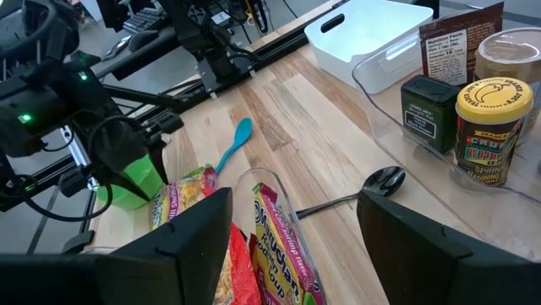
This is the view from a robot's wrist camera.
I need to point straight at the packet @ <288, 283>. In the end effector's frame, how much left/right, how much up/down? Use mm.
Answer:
3 mm right, 112 mm down.
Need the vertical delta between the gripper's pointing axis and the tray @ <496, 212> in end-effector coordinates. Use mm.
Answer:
94 mm down.
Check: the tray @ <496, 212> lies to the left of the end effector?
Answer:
No.
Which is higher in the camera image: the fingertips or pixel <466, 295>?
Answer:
The fingertips.
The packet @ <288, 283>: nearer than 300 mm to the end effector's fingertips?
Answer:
Yes.
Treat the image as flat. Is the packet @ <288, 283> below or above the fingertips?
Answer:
Below.
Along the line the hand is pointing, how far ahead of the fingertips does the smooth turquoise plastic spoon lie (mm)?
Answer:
400 mm.
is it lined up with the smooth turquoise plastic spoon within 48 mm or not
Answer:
No.
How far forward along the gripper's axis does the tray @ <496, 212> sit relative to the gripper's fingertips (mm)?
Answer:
138 mm.
